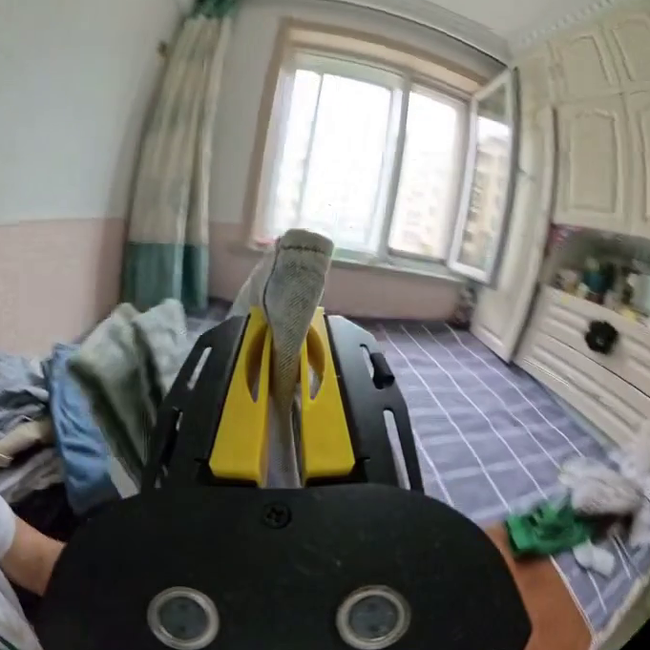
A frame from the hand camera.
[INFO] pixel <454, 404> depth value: 1530 millimeters
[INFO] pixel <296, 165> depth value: 2307 millimeters
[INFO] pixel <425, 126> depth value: 2401 millimeters
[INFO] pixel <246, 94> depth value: 1793 millimeters
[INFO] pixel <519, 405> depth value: 1568 millimeters
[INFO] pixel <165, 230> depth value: 1748 millimeters
